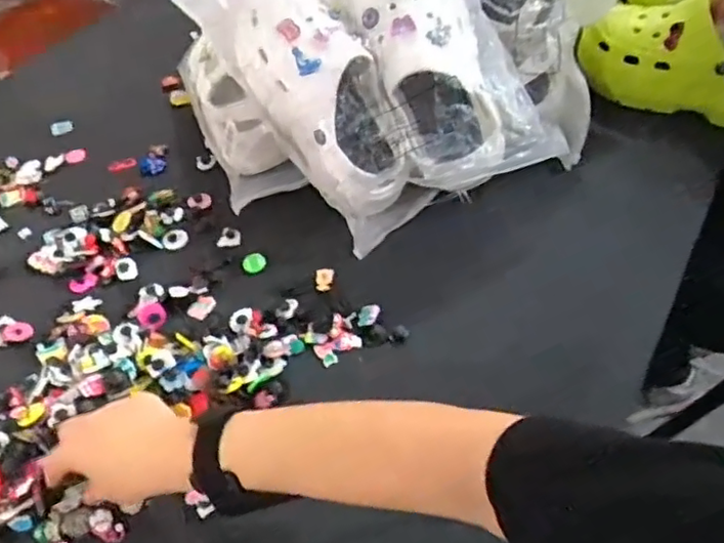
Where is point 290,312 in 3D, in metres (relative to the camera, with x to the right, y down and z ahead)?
(-0.072, 0.042, 0.622)

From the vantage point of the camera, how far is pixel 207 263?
67.6 cm

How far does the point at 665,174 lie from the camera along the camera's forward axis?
2.589ft

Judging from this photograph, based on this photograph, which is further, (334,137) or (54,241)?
(54,241)

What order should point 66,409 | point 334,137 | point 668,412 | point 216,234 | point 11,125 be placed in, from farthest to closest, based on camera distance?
1. point 668,412
2. point 11,125
3. point 216,234
4. point 334,137
5. point 66,409

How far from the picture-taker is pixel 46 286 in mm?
684

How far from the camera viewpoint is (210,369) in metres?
0.57

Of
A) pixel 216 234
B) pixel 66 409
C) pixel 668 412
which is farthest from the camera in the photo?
pixel 668 412

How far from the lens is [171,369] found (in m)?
0.59

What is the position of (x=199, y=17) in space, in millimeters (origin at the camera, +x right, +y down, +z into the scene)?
(-172, -268, 667)

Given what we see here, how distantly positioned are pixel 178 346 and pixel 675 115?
2.143ft

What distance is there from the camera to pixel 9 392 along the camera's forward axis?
58.7 cm

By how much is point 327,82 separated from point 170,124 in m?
0.35

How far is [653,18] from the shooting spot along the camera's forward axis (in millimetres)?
747

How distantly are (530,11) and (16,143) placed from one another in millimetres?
701

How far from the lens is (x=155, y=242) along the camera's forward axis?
27.76 inches

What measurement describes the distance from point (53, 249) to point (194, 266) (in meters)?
0.17

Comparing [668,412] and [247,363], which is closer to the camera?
[247,363]

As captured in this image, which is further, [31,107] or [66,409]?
[31,107]

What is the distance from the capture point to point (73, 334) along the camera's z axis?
0.62m

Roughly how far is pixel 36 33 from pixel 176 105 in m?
1.32

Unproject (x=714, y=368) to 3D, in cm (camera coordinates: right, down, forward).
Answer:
(67.5, 18.6, 117.0)

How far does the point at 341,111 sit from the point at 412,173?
9.7cm
